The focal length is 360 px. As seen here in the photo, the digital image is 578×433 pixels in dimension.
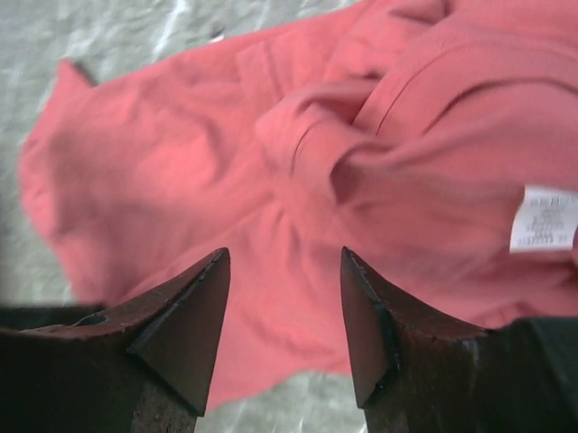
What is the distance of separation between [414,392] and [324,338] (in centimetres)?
16.6

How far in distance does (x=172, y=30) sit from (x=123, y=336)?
0.255 metres

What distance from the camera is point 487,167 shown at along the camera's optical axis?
138 mm

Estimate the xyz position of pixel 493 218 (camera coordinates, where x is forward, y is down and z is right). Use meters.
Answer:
(0.154, 0.002, 0.086)

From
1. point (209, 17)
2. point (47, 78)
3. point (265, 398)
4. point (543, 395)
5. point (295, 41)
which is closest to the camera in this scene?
point (543, 395)

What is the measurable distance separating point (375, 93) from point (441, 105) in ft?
0.097

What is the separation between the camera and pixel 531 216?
0.474ft

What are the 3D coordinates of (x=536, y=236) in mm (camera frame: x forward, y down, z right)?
(151, 9, 103)

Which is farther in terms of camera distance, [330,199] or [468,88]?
[330,199]

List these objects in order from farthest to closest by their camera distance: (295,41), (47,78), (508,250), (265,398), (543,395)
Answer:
(47,78), (265,398), (295,41), (508,250), (543,395)

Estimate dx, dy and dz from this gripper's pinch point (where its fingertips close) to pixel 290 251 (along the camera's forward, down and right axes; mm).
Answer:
(64, 3, 2)

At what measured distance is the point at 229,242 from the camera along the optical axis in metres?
0.231

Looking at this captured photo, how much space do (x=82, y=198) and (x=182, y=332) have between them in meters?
0.248

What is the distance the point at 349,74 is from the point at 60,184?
236mm

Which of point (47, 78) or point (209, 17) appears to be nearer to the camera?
point (209, 17)

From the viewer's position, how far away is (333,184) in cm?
15.6

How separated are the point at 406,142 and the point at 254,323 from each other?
165 mm

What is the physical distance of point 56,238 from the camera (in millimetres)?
322

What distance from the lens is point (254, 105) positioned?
226 mm

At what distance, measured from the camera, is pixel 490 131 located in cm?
13.5

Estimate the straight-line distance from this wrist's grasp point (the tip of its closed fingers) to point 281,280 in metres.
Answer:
0.076

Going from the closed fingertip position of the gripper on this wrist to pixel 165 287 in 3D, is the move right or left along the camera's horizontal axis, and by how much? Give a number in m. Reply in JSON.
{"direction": "left", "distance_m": 0.032}

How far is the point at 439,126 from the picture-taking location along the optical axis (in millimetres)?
141

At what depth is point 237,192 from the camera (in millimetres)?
224

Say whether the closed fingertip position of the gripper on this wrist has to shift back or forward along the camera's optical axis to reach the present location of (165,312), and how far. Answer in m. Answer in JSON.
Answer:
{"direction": "back", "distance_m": 0.066}

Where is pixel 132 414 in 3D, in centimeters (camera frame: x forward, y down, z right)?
(6.9, 3.9, -3.2)

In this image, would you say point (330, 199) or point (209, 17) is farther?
point (209, 17)
